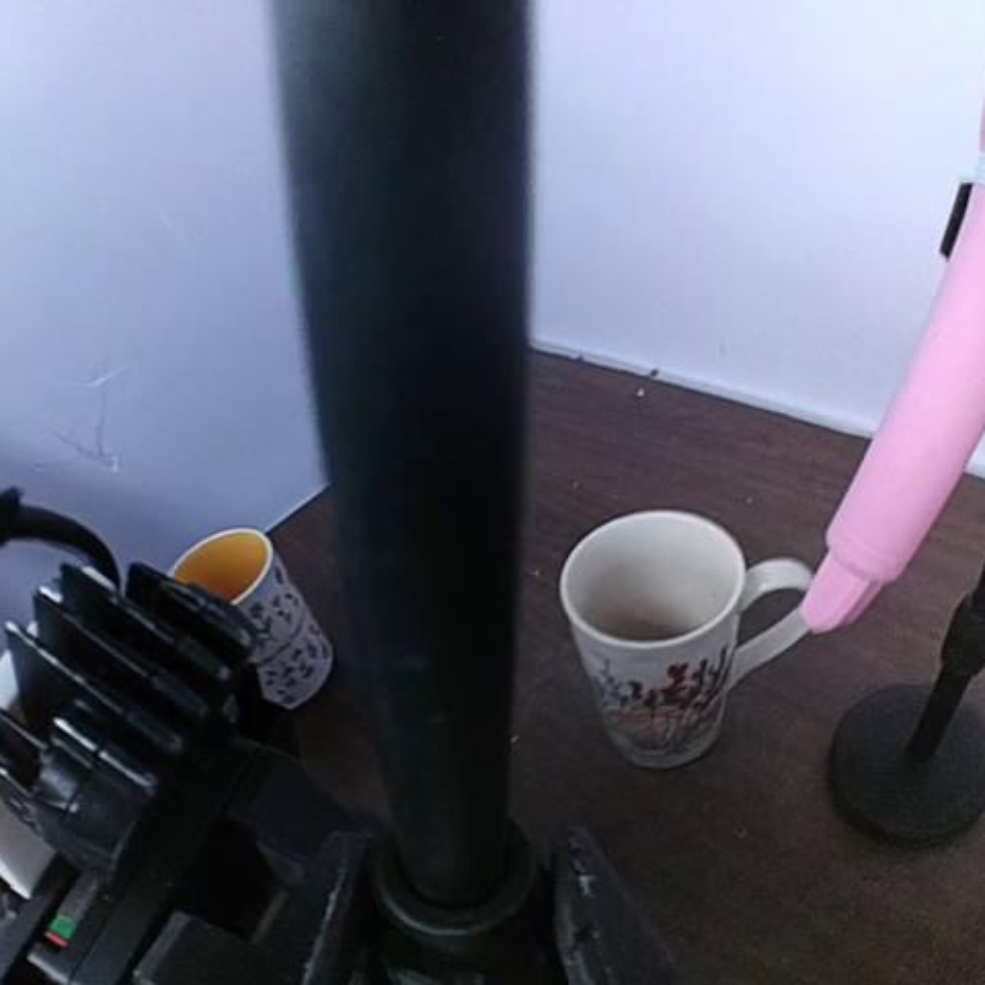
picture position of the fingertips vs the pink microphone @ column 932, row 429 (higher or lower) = lower
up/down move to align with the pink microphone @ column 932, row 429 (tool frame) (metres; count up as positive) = 0.033
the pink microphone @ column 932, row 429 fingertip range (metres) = 0.182
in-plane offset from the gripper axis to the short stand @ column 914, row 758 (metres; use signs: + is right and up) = 0.265, -0.182
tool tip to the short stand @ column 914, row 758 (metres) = 0.362
